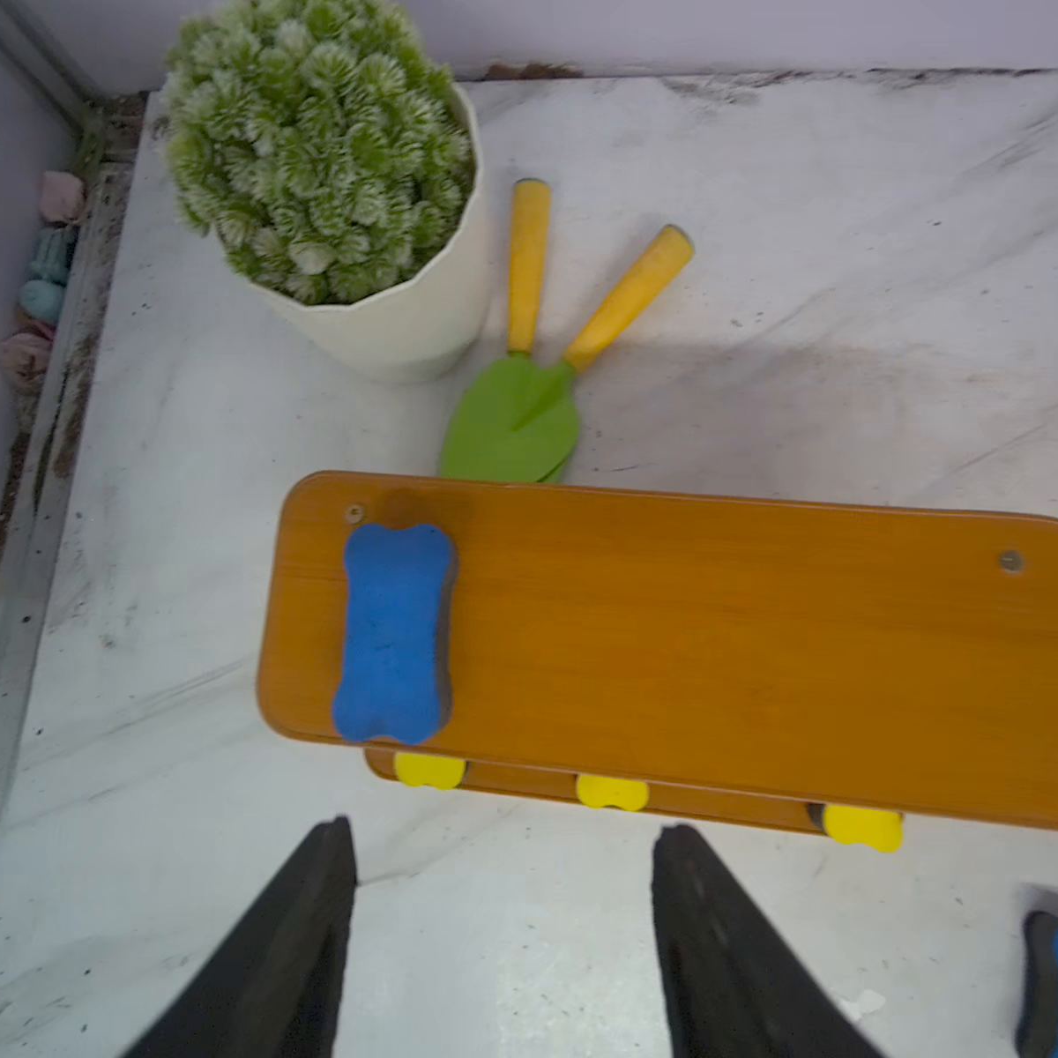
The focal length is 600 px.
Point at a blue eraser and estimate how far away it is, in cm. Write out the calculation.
Position in the image: (393, 692)
Edge pixels: (345, 631), (446, 636)
Size in pixels = √((446 - 345)² + (636 - 631)²) = 101 px
Actual size ≈ 3.5 cm
Depth = focal length · actual size / size in pixels = 600 · 3.5 / 101 = 20.8 cm
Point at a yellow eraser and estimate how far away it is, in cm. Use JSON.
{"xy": [446, 777], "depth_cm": 32.2}
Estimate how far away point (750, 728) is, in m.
0.205
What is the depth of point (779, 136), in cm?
40.3
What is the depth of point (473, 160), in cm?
28.4
